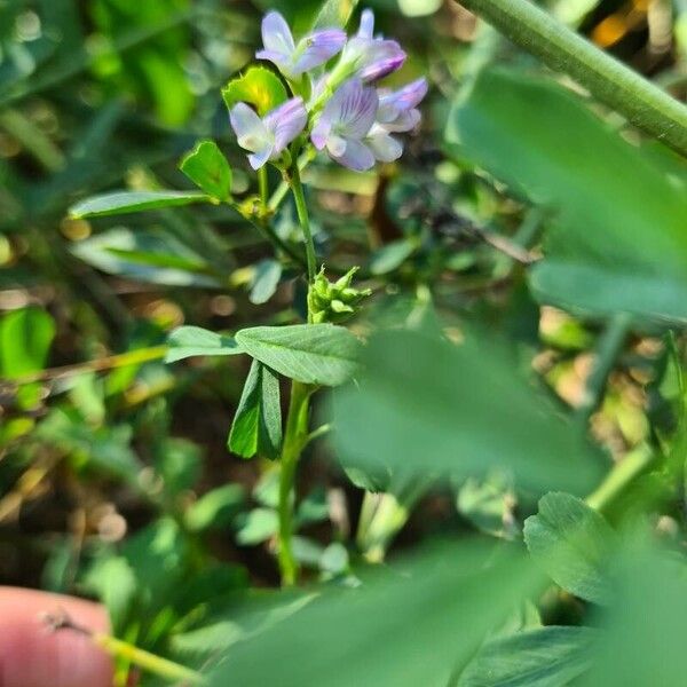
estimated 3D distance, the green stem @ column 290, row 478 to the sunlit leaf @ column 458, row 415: 7.9 centimeters
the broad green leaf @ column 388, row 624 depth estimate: 12.0 centimeters
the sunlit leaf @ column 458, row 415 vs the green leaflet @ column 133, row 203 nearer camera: the sunlit leaf
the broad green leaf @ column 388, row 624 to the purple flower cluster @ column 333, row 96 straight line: 7.3 centimeters
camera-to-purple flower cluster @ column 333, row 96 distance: 17.3 centimeters
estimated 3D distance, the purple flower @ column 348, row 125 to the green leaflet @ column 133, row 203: 2.9 centimeters
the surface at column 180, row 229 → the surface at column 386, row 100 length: 7.8 centimeters
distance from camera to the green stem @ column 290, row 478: 19.9 centimeters
